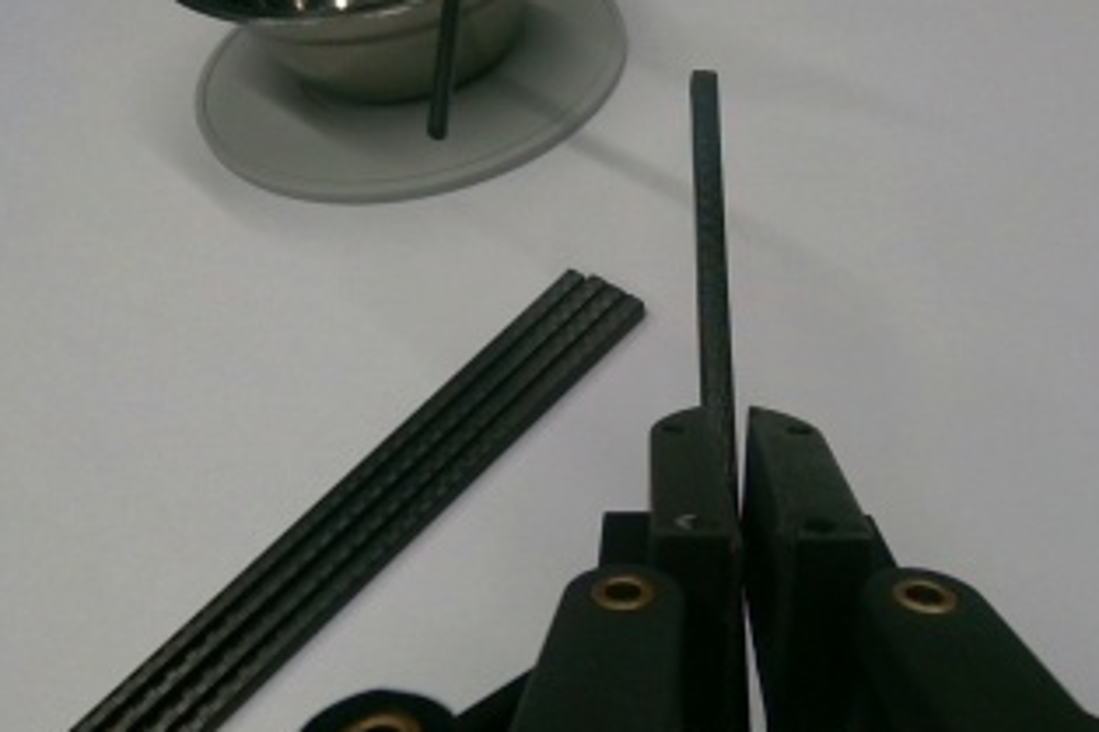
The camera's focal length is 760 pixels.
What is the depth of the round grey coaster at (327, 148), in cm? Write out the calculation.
Physical size: about 14.8 cm
Opposite edges: (202, 128), (619, 78)
Size in the image = sqrt((619 - 202)^2 + (128 - 78)^2) = 420 px
Distance from the camera = focal length * physical size / size in the image = 760 * 14.8 / 420 = 26.8 cm
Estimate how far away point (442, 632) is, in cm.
16.6
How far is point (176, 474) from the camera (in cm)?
19.2
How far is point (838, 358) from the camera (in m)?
0.201
